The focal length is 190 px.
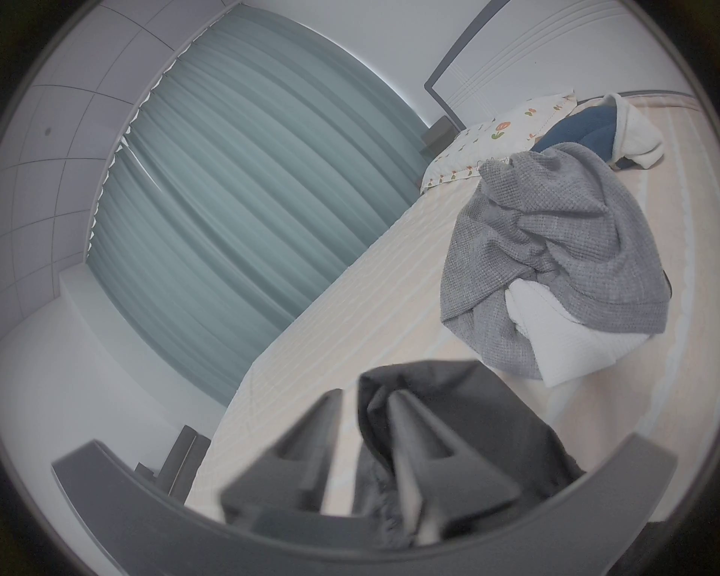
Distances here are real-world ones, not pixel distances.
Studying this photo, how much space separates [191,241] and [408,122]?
6.065ft

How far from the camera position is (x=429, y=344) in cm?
25.4

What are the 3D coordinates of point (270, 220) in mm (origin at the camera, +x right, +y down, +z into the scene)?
(-607, -463, 1214)

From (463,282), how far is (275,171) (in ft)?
4.475

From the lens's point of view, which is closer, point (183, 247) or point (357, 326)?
point (357, 326)

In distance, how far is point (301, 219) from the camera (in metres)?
1.232

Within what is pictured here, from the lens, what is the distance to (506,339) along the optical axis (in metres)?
0.145

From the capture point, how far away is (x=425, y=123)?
105.7 cm

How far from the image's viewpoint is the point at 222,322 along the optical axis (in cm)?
145.0

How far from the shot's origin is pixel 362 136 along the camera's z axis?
107.8 centimetres

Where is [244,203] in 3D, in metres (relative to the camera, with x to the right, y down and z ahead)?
(-0.791, -0.586, 1.153)

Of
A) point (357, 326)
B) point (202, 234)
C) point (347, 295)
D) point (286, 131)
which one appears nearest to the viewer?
point (357, 326)

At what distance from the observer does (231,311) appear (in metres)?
1.421

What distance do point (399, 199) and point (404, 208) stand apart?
2.61 inches

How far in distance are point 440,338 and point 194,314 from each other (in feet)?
6.450

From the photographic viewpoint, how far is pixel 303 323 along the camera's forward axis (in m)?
0.898

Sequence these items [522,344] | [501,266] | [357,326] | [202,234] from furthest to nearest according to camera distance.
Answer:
[202,234], [357,326], [501,266], [522,344]

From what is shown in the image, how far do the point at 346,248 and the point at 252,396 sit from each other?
103.0 centimetres

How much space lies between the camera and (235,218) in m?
1.183

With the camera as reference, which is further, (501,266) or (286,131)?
(286,131)

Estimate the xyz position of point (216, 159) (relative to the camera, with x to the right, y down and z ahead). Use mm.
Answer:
(-1003, -909, 1018)

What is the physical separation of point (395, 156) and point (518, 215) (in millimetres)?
1348

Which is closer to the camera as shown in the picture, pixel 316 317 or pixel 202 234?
pixel 316 317
